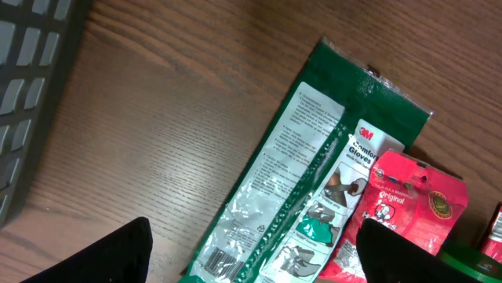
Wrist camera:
the red pouch @ (413, 200) L-R distance from jaws - 16.2 cm to the right.
gripper lateral delta to the green pack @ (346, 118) - 9.6 cm to the right.
gripper advance to level with the red pouch @ (413, 200) - 12.9 cm.
